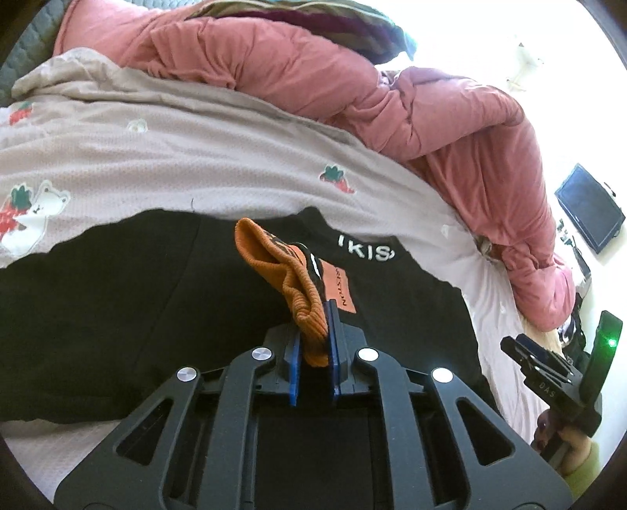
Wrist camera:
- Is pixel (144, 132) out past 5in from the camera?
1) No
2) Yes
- 2) Yes
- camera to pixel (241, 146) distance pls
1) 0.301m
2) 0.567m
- 1) 0.301m
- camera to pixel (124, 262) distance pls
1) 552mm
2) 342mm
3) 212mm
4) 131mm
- 4) 131mm
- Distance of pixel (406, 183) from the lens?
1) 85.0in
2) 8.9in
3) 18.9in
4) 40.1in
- 3) 18.9in
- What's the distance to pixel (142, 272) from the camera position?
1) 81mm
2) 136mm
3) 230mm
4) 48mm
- 2) 136mm
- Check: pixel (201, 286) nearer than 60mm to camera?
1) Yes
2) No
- 2) No
